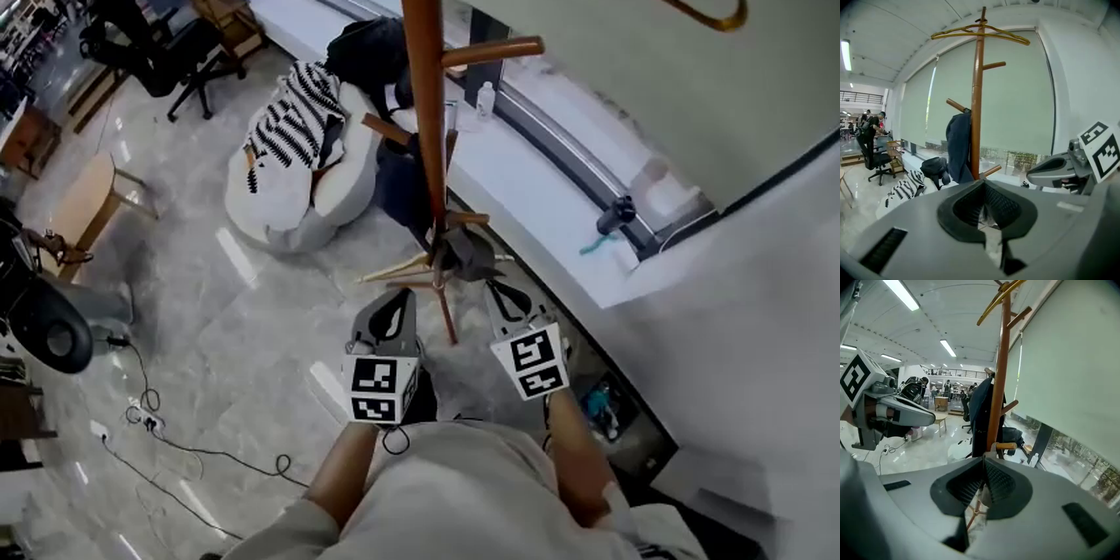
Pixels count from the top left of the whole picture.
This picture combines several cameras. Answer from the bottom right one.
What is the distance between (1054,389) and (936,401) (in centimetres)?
477.5

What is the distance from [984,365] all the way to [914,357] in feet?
12.571

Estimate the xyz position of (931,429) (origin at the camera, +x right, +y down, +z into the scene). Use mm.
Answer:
(-1479, 299, 2317)

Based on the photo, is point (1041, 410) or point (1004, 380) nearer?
point (1004, 380)

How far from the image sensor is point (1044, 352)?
0.608 meters

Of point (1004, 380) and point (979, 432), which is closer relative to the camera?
point (1004, 380)

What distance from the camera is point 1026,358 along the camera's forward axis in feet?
3.310

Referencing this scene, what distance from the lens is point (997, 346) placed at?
2.213 meters

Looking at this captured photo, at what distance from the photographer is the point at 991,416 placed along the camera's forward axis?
25.0cm

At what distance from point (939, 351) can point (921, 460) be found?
4042 mm

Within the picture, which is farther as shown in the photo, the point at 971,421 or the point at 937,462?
the point at 937,462

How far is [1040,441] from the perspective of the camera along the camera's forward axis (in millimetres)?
766

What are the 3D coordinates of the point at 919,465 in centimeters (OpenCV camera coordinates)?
(-99.6, 74.2, 108.2)

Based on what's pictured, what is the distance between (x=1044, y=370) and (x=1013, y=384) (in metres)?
0.936

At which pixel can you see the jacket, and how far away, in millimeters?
[983, 414], 257 millimeters

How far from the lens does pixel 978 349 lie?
8.525ft

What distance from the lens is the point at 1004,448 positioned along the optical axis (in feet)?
0.708

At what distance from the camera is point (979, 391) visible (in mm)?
256
